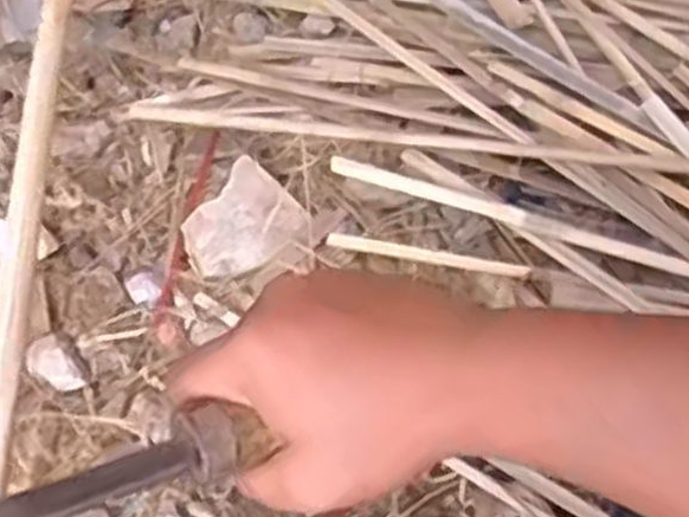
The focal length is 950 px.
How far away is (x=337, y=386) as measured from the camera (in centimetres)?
35.9

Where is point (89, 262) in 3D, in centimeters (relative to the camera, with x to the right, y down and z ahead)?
(-22.5, 0.1, 88.1)

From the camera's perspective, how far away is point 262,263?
2.884ft

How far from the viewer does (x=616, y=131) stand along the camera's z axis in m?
0.849

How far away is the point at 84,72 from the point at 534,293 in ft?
1.681

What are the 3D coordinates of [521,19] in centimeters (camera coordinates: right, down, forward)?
(17.6, -23.9, 92.2)

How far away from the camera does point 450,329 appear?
1.152ft

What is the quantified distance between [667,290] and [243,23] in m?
0.510

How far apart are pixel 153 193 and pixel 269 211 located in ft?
0.393

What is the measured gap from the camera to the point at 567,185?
858 mm

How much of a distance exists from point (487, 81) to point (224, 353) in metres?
0.595

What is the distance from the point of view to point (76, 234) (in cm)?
89.3

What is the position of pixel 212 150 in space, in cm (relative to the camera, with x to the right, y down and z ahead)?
(-12.7, -10.7, 94.3)

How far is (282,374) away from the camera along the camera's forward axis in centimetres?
36.4

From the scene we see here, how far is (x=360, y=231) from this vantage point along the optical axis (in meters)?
0.896

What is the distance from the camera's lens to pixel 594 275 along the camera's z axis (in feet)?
2.609
